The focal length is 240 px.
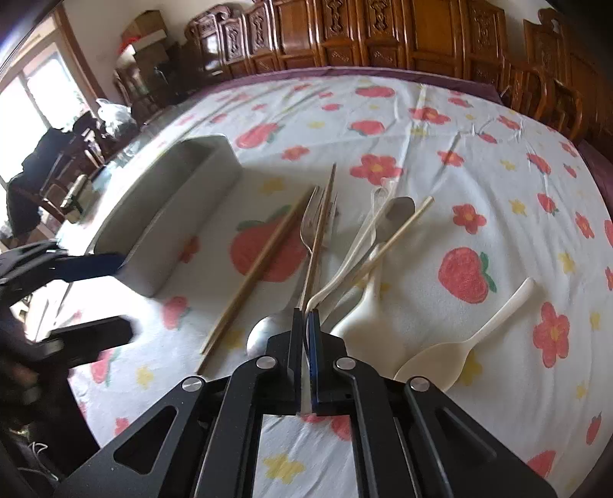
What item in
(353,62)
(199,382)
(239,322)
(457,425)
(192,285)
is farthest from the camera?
(353,62)

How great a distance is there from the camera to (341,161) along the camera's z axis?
0.829ft

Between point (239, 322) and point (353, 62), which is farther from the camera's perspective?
point (353, 62)

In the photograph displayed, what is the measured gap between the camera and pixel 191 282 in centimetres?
20.9

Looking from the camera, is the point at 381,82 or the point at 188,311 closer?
the point at 188,311

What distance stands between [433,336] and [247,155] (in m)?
0.311

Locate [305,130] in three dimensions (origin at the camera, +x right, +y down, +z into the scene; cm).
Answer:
(0.0, -18.9, 31.2)

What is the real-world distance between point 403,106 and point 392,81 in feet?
0.504

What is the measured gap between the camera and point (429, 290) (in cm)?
15.6

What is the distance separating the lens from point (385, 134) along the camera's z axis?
26.8cm

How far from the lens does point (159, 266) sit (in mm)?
206

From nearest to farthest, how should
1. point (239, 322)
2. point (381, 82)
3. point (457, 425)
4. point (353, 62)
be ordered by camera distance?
1. point (457, 425)
2. point (239, 322)
3. point (381, 82)
4. point (353, 62)

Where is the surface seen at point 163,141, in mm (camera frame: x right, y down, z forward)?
(-373, -309, 483)

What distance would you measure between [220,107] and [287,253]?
52.5 centimetres

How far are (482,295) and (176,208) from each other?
28.3 centimetres

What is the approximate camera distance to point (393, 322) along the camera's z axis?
15.2cm

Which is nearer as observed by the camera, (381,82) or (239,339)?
(239,339)

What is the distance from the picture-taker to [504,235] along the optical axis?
0.160 m

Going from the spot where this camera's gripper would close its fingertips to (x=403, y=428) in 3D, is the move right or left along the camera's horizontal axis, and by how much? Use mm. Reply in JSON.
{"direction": "right", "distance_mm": 31}

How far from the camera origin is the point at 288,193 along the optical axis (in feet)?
0.794

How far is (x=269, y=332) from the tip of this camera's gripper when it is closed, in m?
0.036

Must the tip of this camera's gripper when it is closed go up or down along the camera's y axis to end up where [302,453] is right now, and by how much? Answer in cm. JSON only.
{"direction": "down", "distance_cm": 9.2}

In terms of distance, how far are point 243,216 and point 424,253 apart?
179mm

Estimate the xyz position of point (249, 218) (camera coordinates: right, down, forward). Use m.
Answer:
(-0.056, -0.040, 0.235)

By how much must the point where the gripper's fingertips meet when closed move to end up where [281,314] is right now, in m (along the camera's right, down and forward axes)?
(-0.018, 0.003, 0.033)

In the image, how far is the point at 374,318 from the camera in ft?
0.447

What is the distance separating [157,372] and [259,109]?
0.476 metres
